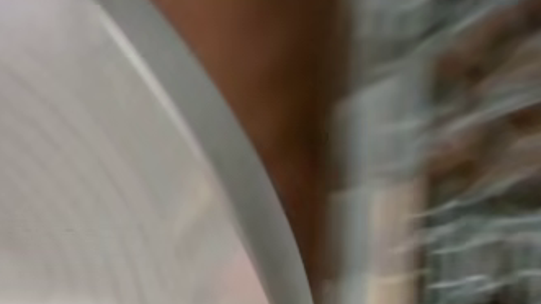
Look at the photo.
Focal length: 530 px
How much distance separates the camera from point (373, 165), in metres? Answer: 0.275
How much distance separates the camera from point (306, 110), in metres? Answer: 0.280
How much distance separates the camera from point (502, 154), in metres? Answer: 0.264
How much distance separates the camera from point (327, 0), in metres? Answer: 0.279
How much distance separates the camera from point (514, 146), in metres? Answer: 0.264
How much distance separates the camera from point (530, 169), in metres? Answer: 0.262
